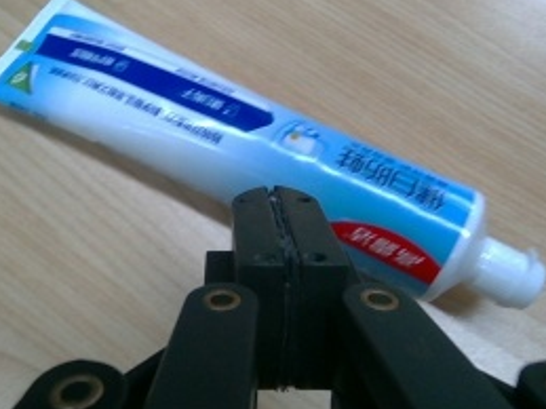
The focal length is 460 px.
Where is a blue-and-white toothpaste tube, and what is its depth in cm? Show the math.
Position in the image: (91, 76)
Opposite edges: (14, 42), (540, 286)
Apparent size = sqrt((540 - 14)**2 + (286 - 42)**2) = 580 px
True size ~ 21.2 cm
Distance = focal length * true size / apparent size = 460 * 21.2 / 580 = 16.8 cm
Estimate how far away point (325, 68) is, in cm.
19.1
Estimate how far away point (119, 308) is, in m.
0.16
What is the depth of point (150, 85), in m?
0.16
